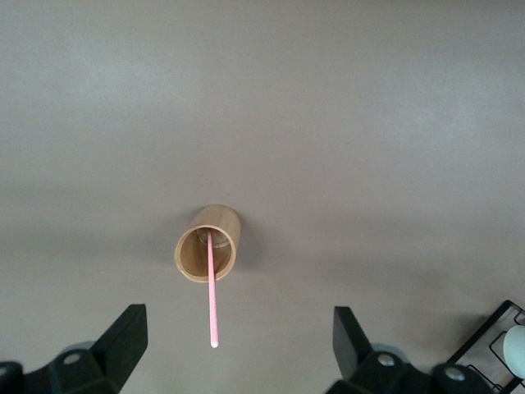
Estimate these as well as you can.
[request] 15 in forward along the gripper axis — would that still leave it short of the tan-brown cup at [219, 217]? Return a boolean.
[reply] False
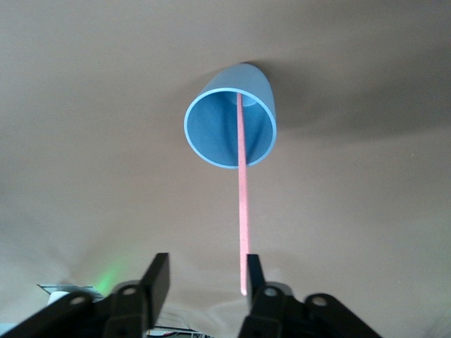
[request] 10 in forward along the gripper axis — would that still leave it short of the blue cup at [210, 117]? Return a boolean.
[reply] False
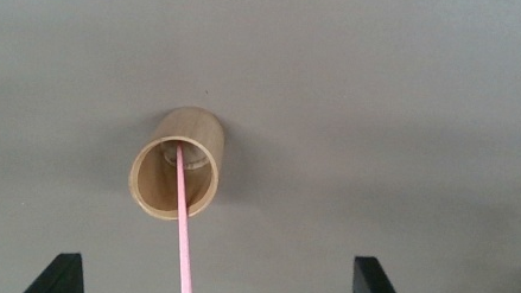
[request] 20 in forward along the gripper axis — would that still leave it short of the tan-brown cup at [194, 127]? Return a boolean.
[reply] False
